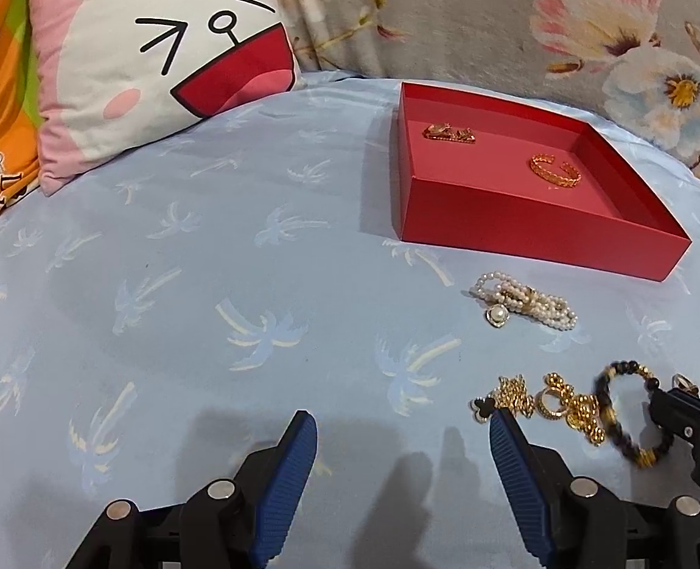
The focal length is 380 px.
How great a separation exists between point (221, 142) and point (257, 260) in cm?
20.4

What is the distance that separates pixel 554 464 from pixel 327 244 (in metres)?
0.190

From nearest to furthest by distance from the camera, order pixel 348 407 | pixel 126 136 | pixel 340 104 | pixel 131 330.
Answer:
pixel 348 407
pixel 131 330
pixel 126 136
pixel 340 104

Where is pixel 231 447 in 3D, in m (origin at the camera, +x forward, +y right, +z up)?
(0.140, -0.051, -0.066)

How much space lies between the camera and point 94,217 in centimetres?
26.0

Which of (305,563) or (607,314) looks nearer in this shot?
(305,563)

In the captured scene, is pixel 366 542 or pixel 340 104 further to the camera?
pixel 340 104

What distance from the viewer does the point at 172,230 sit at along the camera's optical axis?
9.67 inches

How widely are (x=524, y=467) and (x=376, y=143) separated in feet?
1.137

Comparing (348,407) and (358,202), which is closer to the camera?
(348,407)

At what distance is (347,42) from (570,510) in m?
0.602

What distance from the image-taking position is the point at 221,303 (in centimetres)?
19.8

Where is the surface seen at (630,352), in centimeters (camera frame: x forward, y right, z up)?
(18.7, 17.8, -4.0)

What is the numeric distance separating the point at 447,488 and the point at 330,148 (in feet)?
1.025

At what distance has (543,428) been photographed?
15.1 centimetres

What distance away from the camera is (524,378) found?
0.564 feet

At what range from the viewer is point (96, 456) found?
0.419ft

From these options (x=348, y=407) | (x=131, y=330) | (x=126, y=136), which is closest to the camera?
(x=348, y=407)

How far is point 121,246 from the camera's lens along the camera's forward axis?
0.232 m

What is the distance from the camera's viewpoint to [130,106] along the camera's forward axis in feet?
1.026

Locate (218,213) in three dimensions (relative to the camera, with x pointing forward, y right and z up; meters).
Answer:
(0.260, -0.097, 0.052)

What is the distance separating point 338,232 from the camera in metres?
0.250

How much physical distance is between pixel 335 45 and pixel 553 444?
1.905ft
